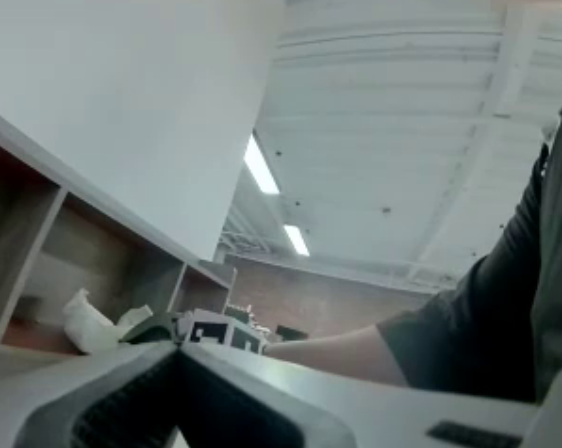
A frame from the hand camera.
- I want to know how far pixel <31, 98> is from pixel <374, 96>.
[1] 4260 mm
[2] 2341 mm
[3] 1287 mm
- [2] 2341 mm
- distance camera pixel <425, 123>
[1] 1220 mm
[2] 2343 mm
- [2] 2343 mm
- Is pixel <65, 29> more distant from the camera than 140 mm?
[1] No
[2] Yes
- [2] Yes
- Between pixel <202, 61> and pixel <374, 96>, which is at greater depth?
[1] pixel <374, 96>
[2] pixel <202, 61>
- [1] pixel <374, 96>
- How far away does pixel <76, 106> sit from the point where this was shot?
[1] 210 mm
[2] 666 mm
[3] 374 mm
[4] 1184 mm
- [3] 374 mm
